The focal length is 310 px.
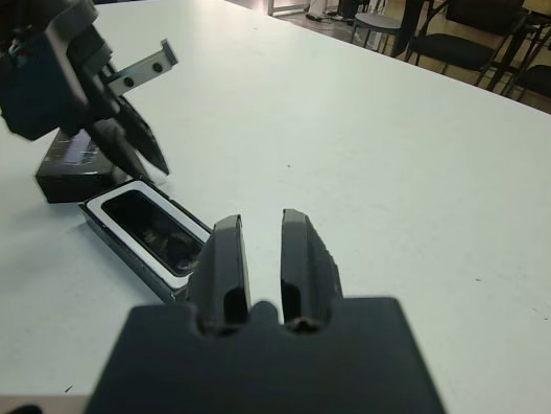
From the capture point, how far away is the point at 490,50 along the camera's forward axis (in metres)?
2.385

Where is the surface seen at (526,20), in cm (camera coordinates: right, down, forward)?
(169.6, -125.8, 216.4)

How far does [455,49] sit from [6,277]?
2.900 m

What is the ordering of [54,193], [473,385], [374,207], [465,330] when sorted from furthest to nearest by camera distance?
[374,207]
[54,193]
[465,330]
[473,385]

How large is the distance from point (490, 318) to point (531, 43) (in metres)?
2.959

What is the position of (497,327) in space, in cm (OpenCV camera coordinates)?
(14.5, 7.9, 19.8)

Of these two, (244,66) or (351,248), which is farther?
(244,66)

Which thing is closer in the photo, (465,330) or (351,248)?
(465,330)

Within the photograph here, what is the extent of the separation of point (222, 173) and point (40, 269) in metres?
0.160

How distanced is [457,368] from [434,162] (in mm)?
234

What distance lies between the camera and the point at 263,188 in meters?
0.283

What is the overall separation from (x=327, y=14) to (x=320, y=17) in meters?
0.083

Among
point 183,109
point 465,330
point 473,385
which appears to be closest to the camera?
point 473,385

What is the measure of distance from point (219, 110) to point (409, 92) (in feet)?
0.988

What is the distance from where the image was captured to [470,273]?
0.231 meters

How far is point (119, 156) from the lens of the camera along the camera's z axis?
0.231 metres

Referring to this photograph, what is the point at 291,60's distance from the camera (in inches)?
21.89

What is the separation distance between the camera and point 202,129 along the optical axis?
35.2 cm

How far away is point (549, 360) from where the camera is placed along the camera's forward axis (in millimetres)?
183

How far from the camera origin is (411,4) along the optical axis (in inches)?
95.71

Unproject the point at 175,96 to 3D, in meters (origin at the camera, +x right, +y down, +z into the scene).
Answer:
(-0.128, -0.141, 0.409)

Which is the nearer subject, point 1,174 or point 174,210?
point 174,210

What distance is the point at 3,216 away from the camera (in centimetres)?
22.5
